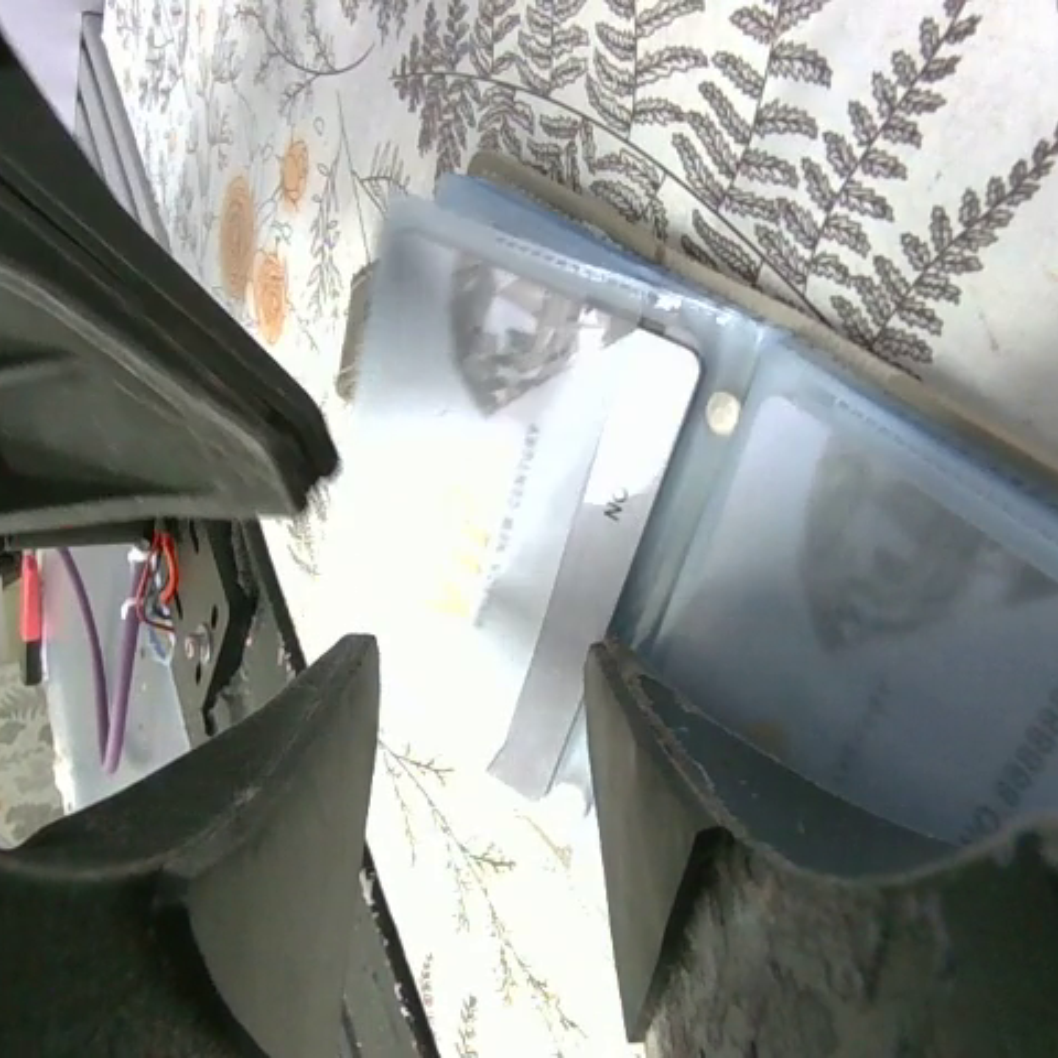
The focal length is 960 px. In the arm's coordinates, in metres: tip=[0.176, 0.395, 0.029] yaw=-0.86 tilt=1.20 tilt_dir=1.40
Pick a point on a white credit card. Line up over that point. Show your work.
White credit card: at (915, 671)
Spot straight below the gripper: (554, 648)
Gap right in the picture: about 0.064 m
Gap up in the picture: about 0.007 m, after correcting for the viewing angle (in raw pixels, the point is below the landing spot)
Picture right, in the arm's axes = (cos(yaw), sin(yaw)) = (cos(-0.86), sin(-0.86)) = (0.652, -0.758)
Picture up, in the arm's axes = (-sin(yaw), cos(yaw)) = (0.758, 0.652)
Move = gap right * picture right + gap up * picture up = 0.064 * (0.652, -0.758) + 0.007 * (0.758, 0.652) = (0.047, -0.044) m
Target = tip + move = (0.176, 0.395) + (0.047, -0.044) = (0.223, 0.351) m
Length of the move = sqrt(0.047^2 + (-0.044)^2) = 0.064 m
Lined up before moving (within 0.02 m)? 0.064 >= 0.02, so no
